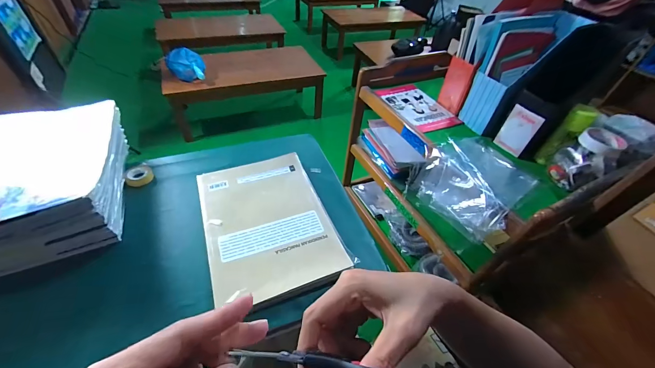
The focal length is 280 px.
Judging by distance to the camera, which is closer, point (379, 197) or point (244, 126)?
point (379, 197)

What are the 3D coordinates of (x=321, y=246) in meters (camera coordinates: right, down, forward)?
(-0.011, 0.106, 0.464)

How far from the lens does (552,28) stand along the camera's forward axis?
78.7 centimetres

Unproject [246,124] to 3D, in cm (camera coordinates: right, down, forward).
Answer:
(-61.5, -44.9, 207.8)

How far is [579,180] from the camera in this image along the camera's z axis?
68.5 centimetres

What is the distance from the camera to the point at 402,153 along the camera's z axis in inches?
38.86

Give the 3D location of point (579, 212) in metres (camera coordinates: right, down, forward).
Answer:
(0.557, 0.064, 0.609)

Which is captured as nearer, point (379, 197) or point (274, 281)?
point (274, 281)

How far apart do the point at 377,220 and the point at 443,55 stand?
0.744 metres

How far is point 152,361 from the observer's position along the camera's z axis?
0.478 feet

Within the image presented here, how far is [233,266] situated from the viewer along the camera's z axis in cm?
43.1

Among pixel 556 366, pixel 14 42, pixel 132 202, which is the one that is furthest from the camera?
pixel 14 42

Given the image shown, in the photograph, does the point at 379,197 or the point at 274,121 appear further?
the point at 274,121

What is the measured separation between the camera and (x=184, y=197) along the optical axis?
0.541 metres

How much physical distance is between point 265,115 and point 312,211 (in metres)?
1.731

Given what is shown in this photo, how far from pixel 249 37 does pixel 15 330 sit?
2086 millimetres

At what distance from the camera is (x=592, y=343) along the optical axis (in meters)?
0.634

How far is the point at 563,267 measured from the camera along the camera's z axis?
669mm

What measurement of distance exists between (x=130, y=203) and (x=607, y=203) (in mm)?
939

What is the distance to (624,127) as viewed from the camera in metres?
0.672

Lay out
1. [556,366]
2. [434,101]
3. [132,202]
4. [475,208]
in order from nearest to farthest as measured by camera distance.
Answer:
[556,366] < [132,202] < [475,208] < [434,101]

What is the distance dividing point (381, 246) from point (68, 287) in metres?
1.031

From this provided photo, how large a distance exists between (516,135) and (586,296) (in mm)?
427
